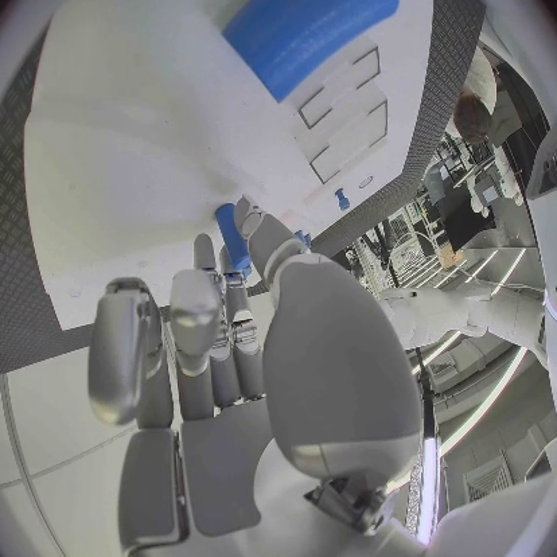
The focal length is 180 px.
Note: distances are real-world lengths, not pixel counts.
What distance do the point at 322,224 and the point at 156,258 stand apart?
0.820 feet

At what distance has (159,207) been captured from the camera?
0.095 meters

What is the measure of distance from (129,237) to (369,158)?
23.4 centimetres

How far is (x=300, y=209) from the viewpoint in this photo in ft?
0.692

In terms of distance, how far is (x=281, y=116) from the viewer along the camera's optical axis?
0.095 m

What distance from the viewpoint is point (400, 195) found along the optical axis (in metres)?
0.414

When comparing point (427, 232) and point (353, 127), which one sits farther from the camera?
point (427, 232)

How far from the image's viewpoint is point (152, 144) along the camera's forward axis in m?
0.066

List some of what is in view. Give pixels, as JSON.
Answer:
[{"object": "peg", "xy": [232, 232]}]

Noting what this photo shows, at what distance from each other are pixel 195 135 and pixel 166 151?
1.7cm

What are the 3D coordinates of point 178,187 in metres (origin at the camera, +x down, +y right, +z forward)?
(-0.044, -0.060, 0.094)

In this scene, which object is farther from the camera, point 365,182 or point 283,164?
point 365,182

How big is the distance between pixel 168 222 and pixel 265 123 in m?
0.083

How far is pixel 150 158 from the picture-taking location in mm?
69

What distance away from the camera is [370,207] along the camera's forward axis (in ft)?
1.259

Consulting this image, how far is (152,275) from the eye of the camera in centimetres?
15.5

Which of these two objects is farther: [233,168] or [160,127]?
[233,168]

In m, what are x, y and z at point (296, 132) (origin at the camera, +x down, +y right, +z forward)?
(-0.081, 0.013, 0.110)
